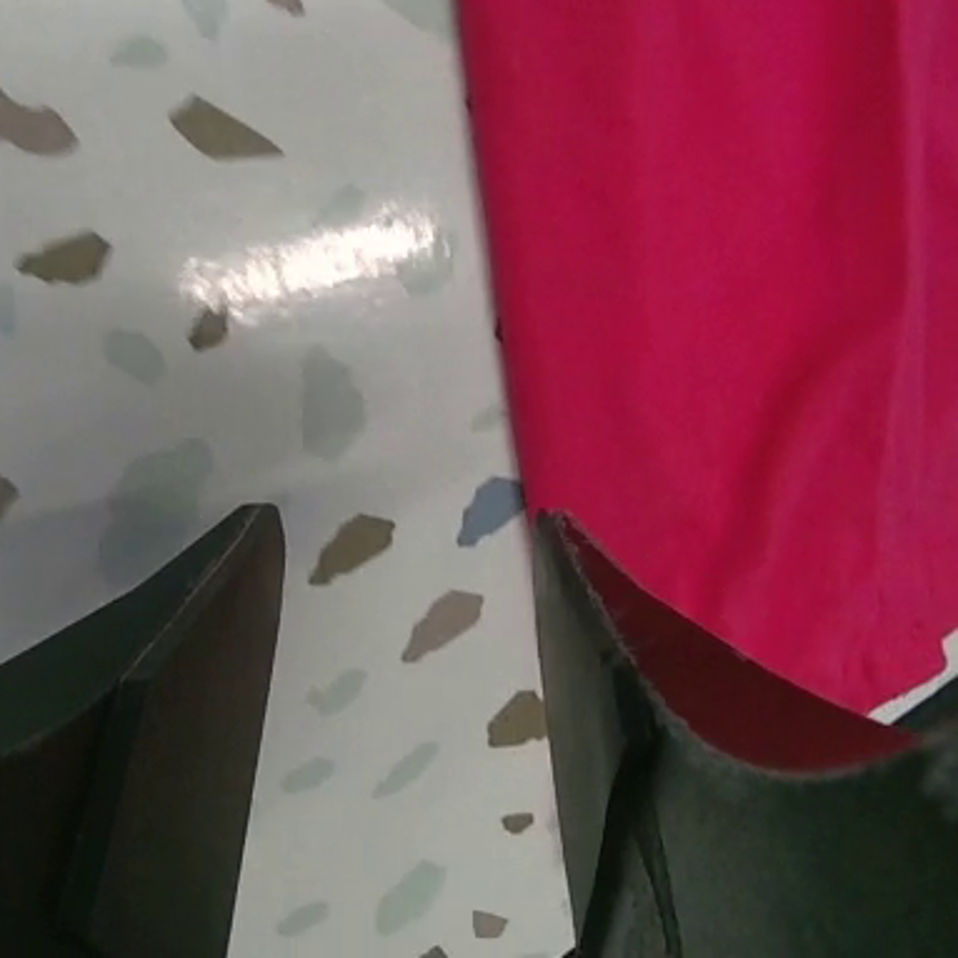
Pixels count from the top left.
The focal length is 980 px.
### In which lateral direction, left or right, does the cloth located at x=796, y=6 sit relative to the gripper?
right

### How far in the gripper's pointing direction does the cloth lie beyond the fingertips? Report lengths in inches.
roughly 4.4 inches

